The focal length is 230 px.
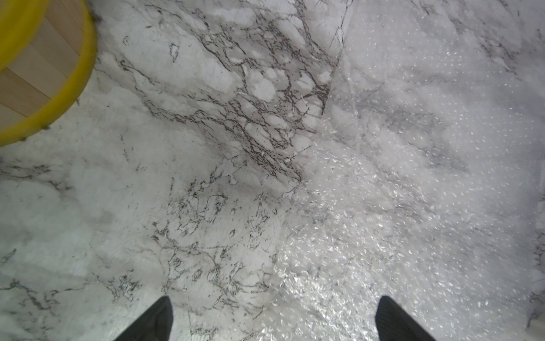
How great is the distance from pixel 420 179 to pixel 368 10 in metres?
0.182

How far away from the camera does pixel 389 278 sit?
217mm

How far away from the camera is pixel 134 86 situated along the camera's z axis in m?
0.184

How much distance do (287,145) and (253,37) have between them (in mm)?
102

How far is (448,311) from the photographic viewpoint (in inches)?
8.96

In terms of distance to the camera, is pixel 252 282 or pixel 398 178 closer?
pixel 252 282

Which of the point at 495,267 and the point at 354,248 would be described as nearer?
the point at 354,248

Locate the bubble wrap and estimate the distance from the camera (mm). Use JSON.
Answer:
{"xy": [411, 183], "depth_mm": 240}

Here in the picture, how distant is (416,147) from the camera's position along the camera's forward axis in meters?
0.248

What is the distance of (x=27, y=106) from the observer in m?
0.144

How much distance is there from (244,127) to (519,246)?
341mm

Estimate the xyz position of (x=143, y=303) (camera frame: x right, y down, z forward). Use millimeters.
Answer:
(-95, 92, 161)

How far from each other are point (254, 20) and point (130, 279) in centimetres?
23.5

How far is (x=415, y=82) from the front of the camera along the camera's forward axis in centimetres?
26.1

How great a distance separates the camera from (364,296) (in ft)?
0.679

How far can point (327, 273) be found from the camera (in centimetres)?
20.1

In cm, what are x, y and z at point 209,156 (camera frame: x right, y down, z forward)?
(-5.3, -1.1, 19.1)
